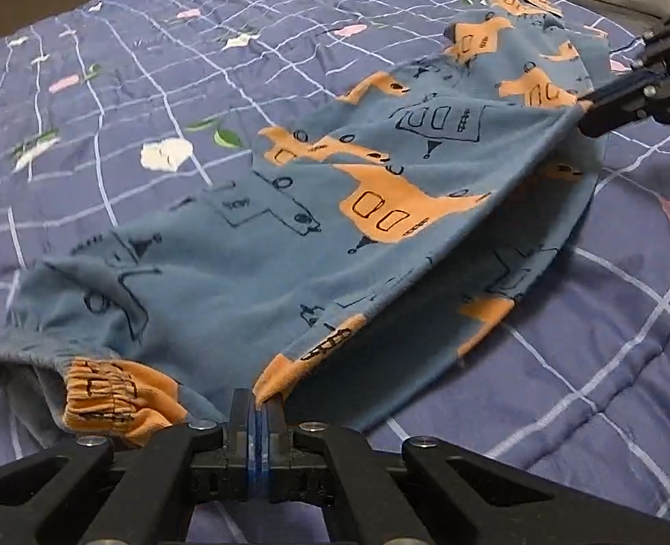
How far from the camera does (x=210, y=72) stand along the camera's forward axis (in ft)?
1.650

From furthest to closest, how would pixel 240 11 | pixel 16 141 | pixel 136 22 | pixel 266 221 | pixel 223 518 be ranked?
pixel 136 22
pixel 240 11
pixel 16 141
pixel 266 221
pixel 223 518

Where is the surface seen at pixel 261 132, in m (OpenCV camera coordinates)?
(-0.051, -0.101, 0.357)

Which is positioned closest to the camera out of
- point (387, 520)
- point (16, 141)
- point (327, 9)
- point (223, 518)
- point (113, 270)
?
point (387, 520)

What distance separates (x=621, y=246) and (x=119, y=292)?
23.8cm

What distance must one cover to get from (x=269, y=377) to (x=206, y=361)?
0.028m

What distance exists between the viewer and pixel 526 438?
17.1 centimetres

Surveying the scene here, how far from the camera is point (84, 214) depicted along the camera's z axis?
306 millimetres

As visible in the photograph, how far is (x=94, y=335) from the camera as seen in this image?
19.3 cm

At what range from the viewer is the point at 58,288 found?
0.210 metres

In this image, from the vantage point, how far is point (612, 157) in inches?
11.32

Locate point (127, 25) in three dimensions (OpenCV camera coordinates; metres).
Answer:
(-0.346, -0.434, 0.763)

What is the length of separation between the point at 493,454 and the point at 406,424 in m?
0.034

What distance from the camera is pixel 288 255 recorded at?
234mm

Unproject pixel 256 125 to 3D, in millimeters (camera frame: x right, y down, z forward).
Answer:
(-59, -113, 380)

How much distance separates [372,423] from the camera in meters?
0.178

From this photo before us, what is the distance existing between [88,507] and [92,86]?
0.565m

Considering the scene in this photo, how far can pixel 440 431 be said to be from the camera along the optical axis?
176 mm

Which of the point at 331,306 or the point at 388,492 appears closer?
the point at 388,492

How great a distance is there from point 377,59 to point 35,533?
459 millimetres

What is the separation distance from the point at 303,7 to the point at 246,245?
0.527 meters

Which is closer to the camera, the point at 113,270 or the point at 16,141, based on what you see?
the point at 113,270

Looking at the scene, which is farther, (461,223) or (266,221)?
(266,221)
